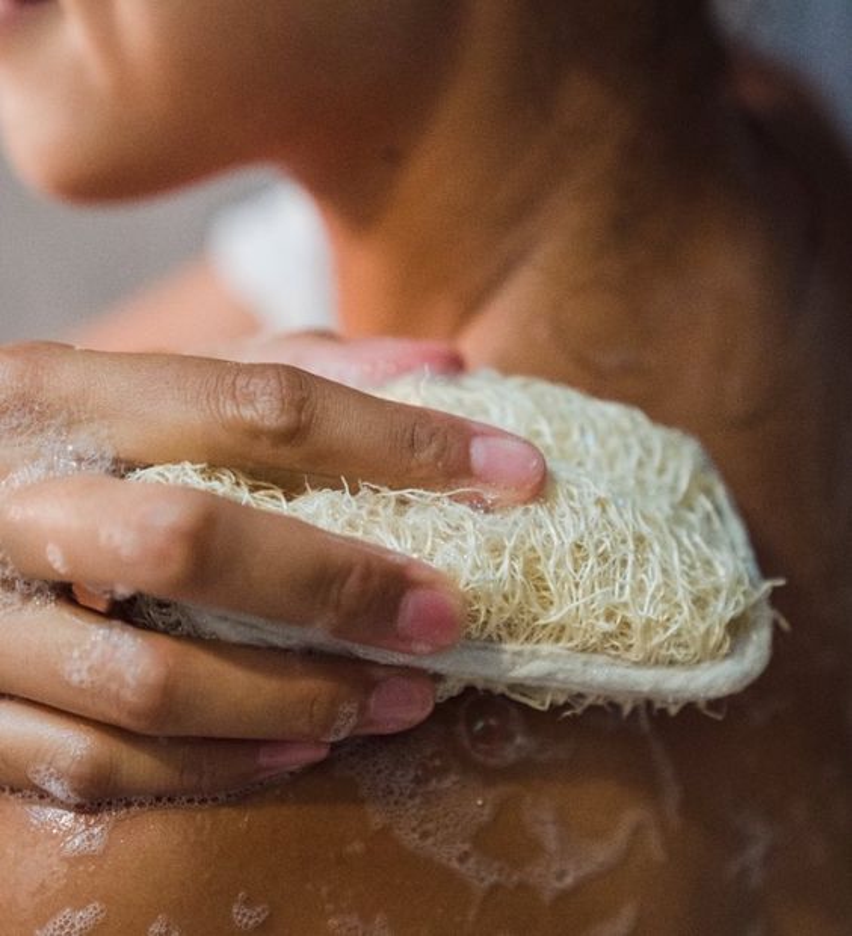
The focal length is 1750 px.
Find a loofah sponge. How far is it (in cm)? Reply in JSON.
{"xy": [552, 557], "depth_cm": 30.4}
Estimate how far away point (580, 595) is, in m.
0.30
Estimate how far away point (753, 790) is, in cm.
35.9
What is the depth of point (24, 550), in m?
0.29
